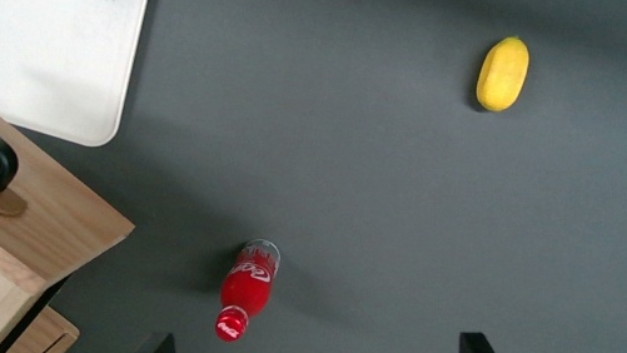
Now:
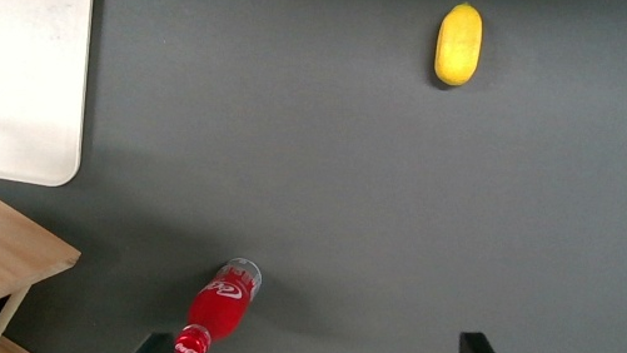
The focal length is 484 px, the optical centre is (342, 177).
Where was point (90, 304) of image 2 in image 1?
[109, 264]
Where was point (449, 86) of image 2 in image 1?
[486, 110]
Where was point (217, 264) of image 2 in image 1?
[240, 243]
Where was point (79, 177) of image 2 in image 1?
[115, 140]
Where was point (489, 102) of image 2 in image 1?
[518, 129]
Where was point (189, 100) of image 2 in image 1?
[237, 83]
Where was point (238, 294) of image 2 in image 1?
[267, 278]
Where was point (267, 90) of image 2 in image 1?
[314, 86]
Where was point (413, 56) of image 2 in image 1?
[457, 76]
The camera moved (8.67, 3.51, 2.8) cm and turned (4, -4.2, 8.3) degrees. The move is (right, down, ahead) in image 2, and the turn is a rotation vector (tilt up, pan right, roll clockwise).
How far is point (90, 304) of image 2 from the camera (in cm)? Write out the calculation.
In image 1: (109, 264)
Lens distortion: small
With the camera's turn undone = (109, 264) rotated by (-4, 4.2, -8.3) degrees = (165, 326)
Parallax in x = 165 - 90 = 75 px
Pixels from centre = 165 - 342 = -177 px
Depth = (focal length · move right - pixels from centre · move ahead) / parallax = (484 · 8.67 - (-177) · 2.8) / 75 = (4196.28 - (-495.6)) / 75 = 4691.88 / 75 = 62.6 cm
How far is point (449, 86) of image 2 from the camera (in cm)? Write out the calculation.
In image 1: (486, 110)
Lens distortion: small
With the camera's turn undone = (486, 110) rotated by (-4, 4.2, -8.3) degrees = (515, 120)
Parallax in x = 515 - 449 = 66 px
Pixels from centre = 515 - 342 = 173 px
Depth = (focal length · move right - pixels from centre · move ahead) / parallax = (484 · 8.67 - 173 · 2.8) / 66 = (4196.28 - 484.4) / 66 = 3711.88 / 66 = 56.2 cm
